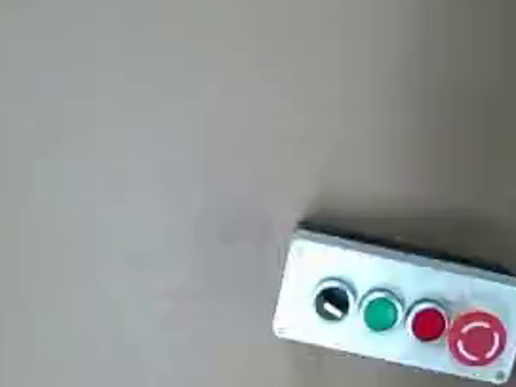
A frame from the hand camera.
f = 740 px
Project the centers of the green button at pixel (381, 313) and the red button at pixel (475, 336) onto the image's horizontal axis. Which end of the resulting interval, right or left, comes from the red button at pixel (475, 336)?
Right
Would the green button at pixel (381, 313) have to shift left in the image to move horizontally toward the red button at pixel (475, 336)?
No
